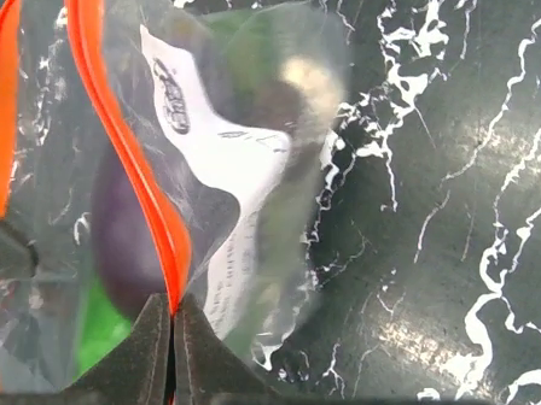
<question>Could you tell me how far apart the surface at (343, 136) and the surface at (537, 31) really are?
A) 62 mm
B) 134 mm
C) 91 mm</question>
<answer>B)</answer>
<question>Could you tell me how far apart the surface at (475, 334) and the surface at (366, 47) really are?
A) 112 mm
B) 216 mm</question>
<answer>B)</answer>
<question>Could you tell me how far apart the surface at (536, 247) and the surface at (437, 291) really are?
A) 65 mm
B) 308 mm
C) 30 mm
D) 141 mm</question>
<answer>A)</answer>
